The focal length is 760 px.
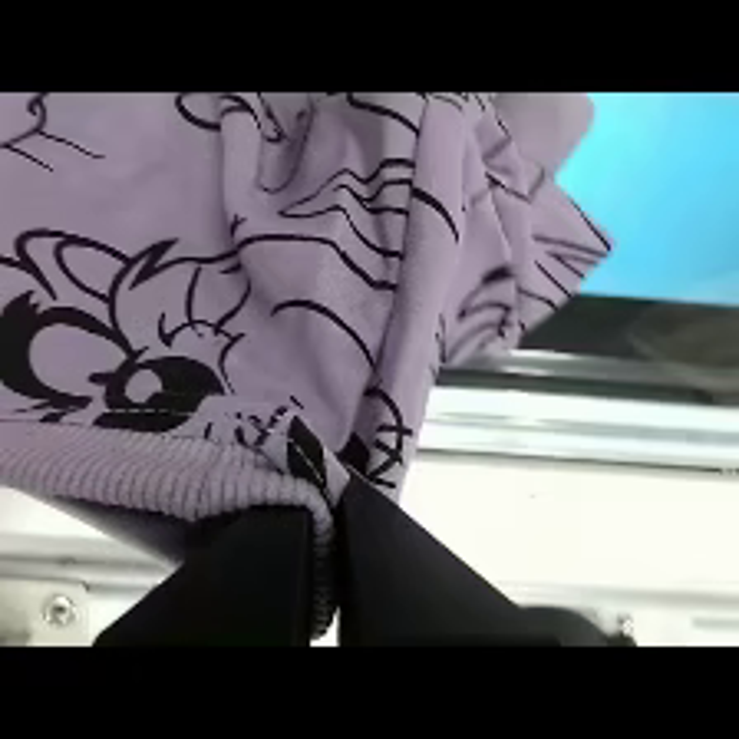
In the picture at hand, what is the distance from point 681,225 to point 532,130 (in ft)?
0.350

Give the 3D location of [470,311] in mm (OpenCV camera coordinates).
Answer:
(77, -50, 387)

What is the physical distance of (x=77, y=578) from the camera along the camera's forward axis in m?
0.479

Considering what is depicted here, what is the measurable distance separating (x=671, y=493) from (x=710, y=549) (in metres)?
0.047

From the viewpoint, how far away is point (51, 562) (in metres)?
0.476

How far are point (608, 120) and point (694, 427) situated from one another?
0.190m

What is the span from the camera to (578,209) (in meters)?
0.411

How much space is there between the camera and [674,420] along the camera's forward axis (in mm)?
460

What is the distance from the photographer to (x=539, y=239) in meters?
0.394

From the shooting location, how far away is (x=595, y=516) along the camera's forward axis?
47.7 centimetres

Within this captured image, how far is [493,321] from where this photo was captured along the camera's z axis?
39.5 cm

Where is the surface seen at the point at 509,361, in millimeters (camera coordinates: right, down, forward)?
(112, -28, 448)

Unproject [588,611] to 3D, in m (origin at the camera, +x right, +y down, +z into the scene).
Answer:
(0.175, 0.133, 0.493)

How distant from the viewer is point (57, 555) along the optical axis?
47.5 centimetres

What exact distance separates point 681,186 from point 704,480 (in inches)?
7.07

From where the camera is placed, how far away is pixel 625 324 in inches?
17.44

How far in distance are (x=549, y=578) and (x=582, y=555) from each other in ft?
0.084

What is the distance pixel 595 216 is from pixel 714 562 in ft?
0.776
